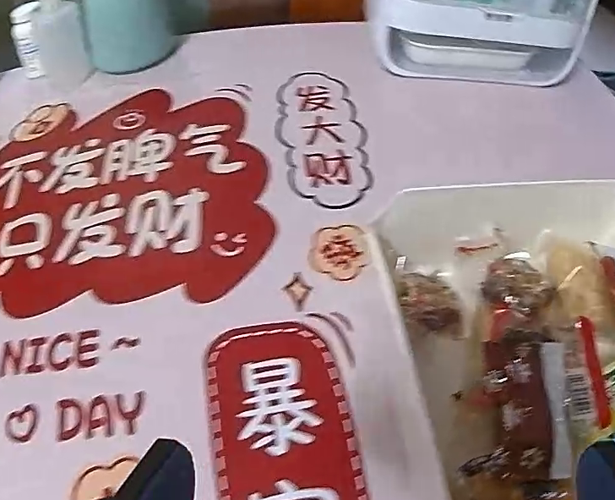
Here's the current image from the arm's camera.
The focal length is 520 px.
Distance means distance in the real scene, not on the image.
measured distance the point at (116, 315) to the point at (190, 213):
11.4 centimetres
farther from lens, the point at (62, 13) or the point at (116, 315):
the point at (62, 13)
the point at (200, 361) range from camera:
36.2 centimetres
